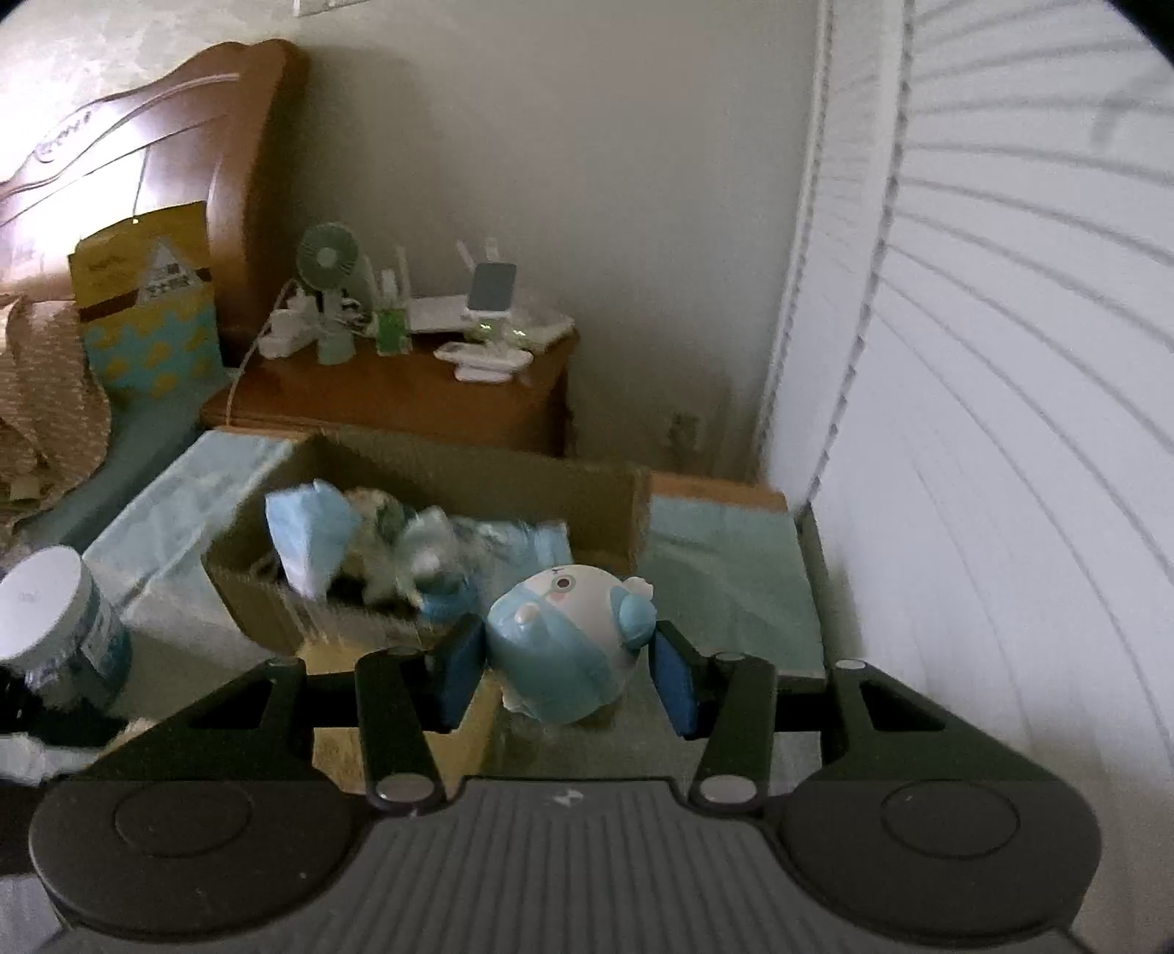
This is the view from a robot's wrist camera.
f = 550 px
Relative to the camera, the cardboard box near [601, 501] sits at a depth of 0.330 meters.
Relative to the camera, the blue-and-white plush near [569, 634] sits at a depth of 0.119 meters.
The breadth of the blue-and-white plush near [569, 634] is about 0.036 meters.
